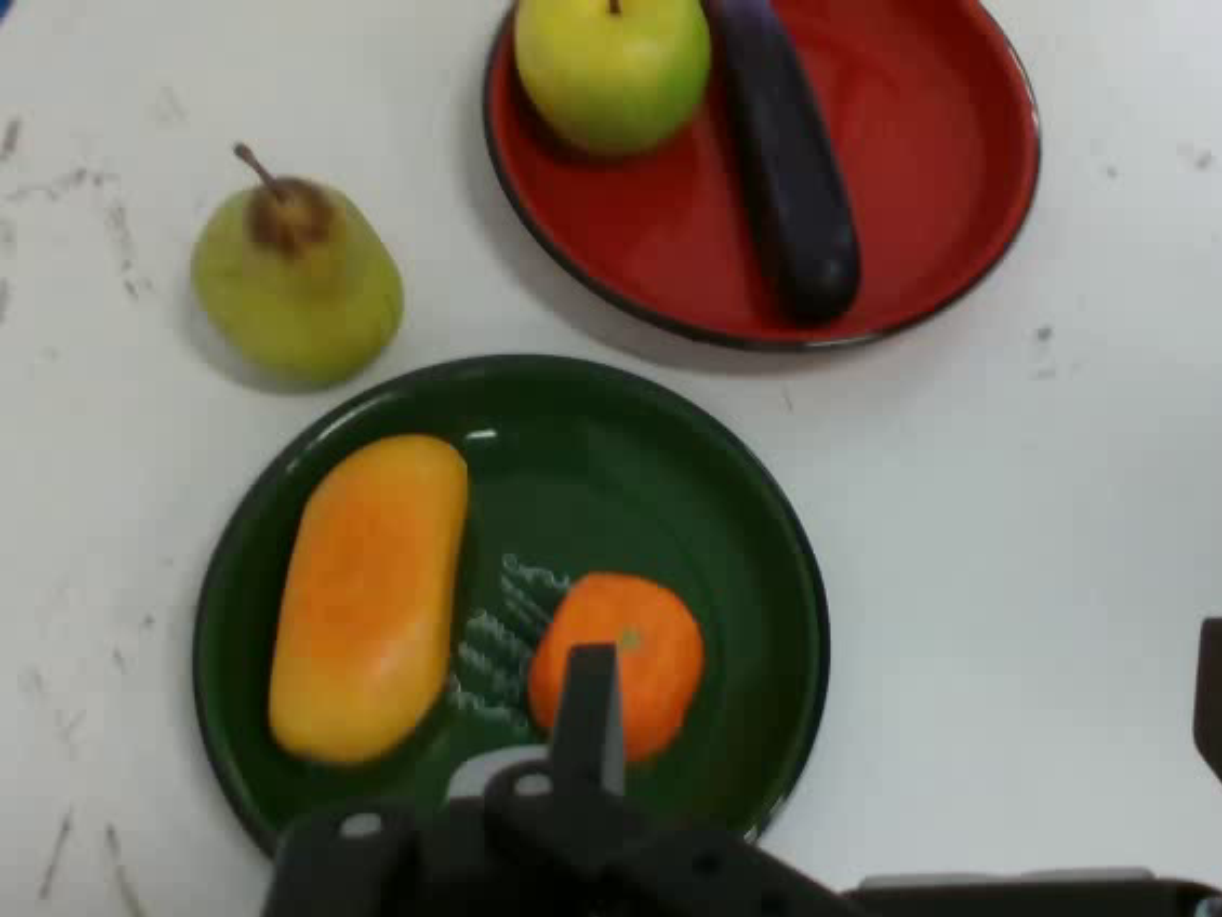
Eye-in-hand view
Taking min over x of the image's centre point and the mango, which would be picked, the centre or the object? the object
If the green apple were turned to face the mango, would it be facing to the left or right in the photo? left
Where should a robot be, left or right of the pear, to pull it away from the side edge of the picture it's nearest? right
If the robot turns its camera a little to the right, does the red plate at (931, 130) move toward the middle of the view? yes
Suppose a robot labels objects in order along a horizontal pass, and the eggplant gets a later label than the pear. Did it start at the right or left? left
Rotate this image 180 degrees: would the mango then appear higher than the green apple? yes
